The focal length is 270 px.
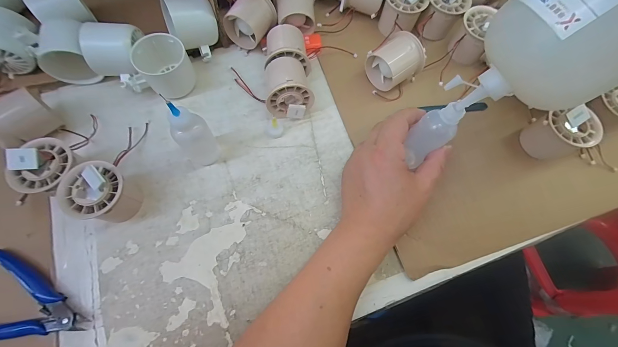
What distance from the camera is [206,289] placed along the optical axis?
273mm

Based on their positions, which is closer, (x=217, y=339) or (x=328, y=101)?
(x=217, y=339)

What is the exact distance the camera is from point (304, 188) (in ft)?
1.02

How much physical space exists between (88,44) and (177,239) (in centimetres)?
23.4

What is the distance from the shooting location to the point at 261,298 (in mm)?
273

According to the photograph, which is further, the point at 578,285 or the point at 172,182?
the point at 578,285

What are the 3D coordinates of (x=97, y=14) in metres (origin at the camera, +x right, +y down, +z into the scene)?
(-0.293, -0.221, 0.373)

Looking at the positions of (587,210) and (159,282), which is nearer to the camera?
(159,282)

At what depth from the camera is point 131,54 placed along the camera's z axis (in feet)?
0.99

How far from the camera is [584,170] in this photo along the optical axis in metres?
0.33

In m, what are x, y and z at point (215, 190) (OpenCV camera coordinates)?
(-0.106, 0.020, 0.307)

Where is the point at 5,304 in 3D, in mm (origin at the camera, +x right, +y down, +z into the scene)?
(-513, 221, 454)

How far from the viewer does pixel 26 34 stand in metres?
0.30

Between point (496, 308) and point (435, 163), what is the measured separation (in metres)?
0.33

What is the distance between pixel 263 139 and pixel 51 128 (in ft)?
0.80

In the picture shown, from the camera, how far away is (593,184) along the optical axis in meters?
0.32

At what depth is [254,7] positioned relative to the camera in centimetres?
32.7

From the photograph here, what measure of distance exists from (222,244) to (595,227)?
2.954ft

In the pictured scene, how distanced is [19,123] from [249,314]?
0.32 meters

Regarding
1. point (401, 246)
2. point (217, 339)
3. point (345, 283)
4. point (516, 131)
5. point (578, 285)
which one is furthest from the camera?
point (578, 285)

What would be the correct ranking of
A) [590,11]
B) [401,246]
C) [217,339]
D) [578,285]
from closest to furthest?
[590,11], [217,339], [401,246], [578,285]

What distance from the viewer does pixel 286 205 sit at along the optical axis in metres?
0.30

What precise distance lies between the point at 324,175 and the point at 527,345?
1.338 ft
